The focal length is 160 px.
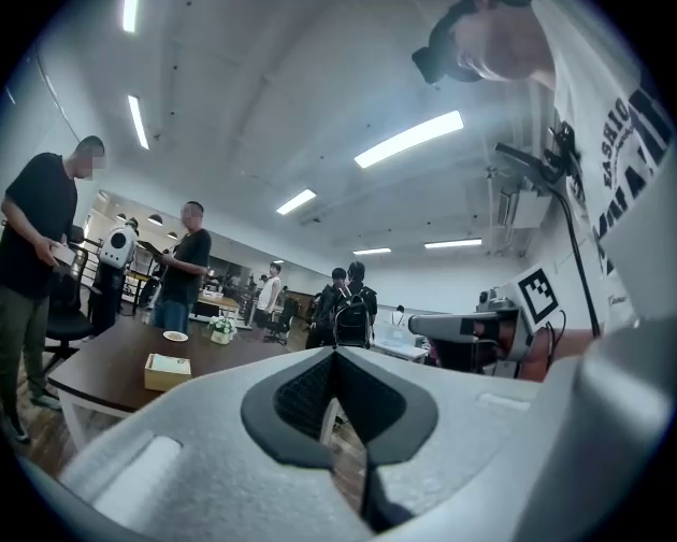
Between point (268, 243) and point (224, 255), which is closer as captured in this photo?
point (268, 243)

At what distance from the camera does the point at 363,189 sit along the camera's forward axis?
3150mm

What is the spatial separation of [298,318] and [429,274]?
494.7 centimetres

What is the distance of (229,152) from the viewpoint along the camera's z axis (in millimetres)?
2609

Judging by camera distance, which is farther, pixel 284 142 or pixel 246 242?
pixel 246 242

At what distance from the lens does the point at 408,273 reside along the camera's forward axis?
476.4 centimetres

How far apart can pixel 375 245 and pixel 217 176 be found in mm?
4996

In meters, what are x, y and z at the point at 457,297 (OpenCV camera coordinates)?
(3.180, 0.711, 3.762)

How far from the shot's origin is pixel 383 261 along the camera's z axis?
541.7 centimetres

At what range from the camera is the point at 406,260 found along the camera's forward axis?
490.9 centimetres

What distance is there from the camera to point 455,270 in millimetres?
3949

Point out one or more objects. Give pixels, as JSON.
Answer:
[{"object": "tissue holder", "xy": [167, 370]}]

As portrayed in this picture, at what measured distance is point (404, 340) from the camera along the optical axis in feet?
7.370

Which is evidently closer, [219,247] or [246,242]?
[246,242]

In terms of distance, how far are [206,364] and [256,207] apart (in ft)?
14.234

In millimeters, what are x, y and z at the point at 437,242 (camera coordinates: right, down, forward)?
(2203, -630, 3243)

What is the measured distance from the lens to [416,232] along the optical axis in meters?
4.015

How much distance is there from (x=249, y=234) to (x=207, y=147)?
2.341 meters
